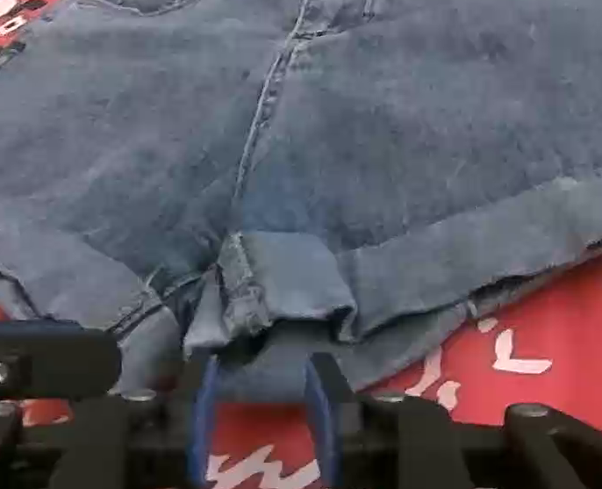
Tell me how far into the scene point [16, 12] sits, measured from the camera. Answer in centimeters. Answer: 50.1 cm.
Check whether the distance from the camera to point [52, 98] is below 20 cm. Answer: No.
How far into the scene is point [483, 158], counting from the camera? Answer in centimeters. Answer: 22.5 cm.
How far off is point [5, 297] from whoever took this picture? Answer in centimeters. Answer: 24.3 cm.
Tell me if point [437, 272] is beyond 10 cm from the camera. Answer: Yes.
